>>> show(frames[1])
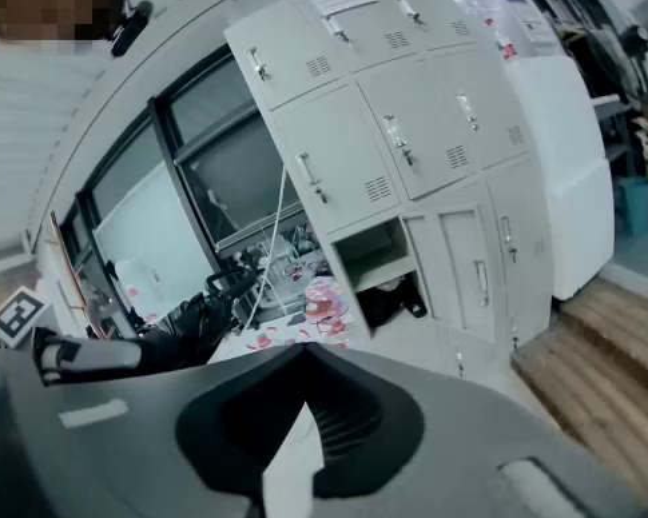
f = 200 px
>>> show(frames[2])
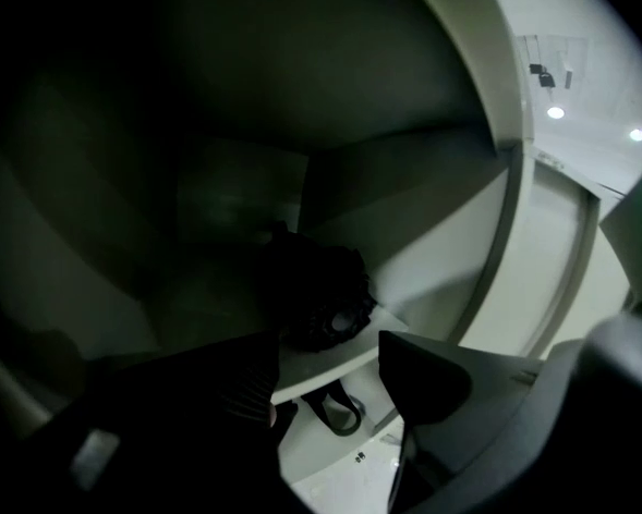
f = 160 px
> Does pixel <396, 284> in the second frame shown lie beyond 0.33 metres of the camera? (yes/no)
No.
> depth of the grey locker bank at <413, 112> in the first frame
0.517 metres.
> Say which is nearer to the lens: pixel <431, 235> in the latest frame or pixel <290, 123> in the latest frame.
Pixel <431, 235> in the latest frame.
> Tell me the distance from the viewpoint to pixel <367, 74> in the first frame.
0.490 metres.
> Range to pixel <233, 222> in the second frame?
0.365 metres.
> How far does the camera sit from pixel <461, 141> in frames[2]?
0.111 metres.
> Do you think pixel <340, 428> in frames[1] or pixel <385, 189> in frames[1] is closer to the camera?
Pixel <340, 428> in frames[1].
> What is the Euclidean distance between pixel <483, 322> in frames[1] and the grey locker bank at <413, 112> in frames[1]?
0.659 metres.
